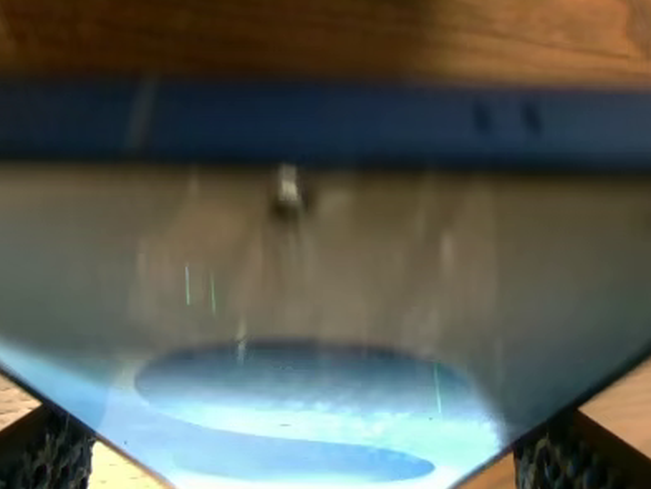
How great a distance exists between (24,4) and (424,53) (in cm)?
7.7

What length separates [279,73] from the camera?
107 millimetres

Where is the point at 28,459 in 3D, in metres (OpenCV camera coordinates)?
(-0.043, 0.031, 0.076)

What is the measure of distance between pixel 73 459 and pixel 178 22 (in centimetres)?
7.8

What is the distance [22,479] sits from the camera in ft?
0.246

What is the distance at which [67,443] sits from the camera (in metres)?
0.088

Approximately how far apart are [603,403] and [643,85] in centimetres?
16.9

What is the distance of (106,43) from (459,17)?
0.072 metres

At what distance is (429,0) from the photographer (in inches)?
4.34

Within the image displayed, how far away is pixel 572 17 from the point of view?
0.126m

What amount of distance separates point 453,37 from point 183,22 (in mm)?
58

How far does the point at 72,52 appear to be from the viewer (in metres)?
0.090

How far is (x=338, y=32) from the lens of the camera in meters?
0.107

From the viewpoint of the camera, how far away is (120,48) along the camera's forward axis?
93 mm

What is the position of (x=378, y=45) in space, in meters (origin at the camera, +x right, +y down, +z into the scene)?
(0.011, -0.041, 0.112)

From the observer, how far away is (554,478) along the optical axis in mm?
87

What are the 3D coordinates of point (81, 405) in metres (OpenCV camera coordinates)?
(-0.039, 0.026, 0.085)
